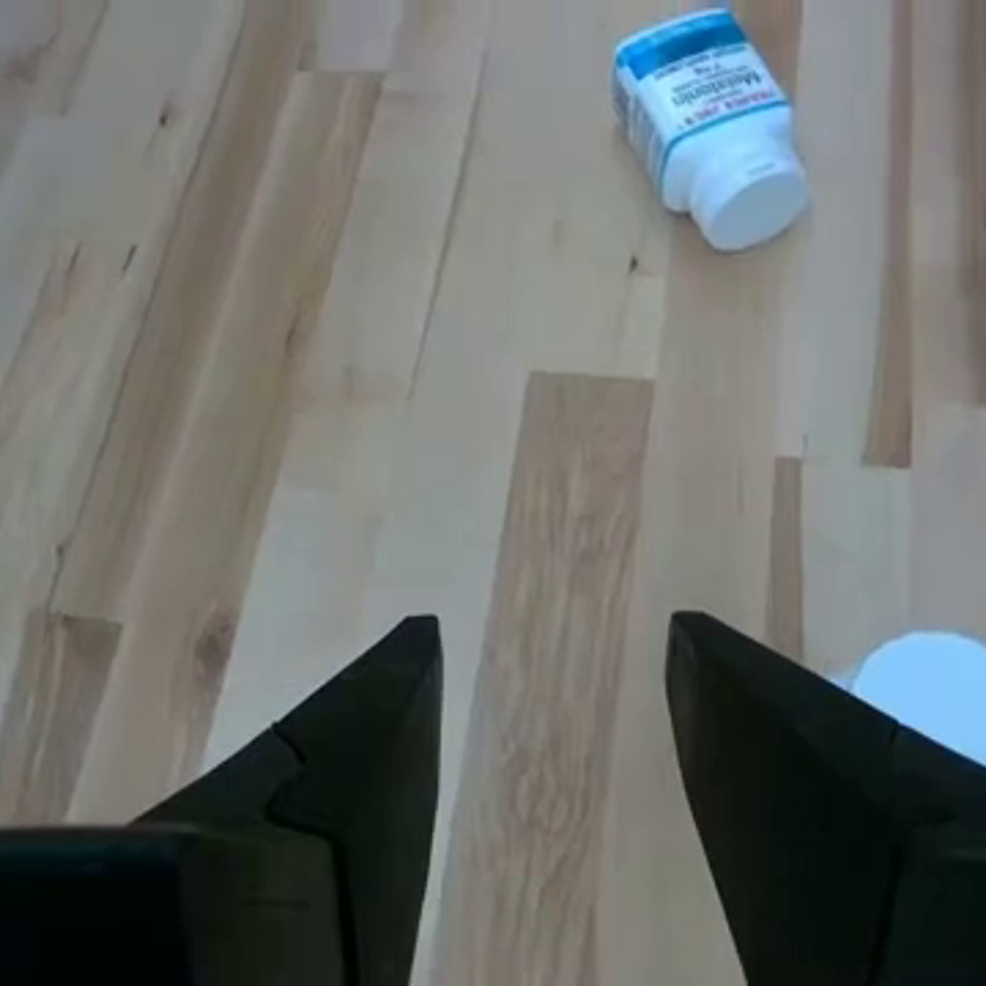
Q1. Are the gripper and the bottle at pixel (x=702, y=108) aligned to within 0.04 meters?
A1. nope

Q2. Are the gripper and the white cap at pixel (x=751, y=190) aligned to within 0.05 meters?
A2. nope

Q3. By how much should the gripper move forward to bring its tips level with the bottle at pixel (x=702, y=108)?
A3. 0.248 meters

Q4. How far forward along the tool axis does the white cap at pixel (x=751, y=190) sit relative to the gripper's fingertips?
A4. 0.231 meters

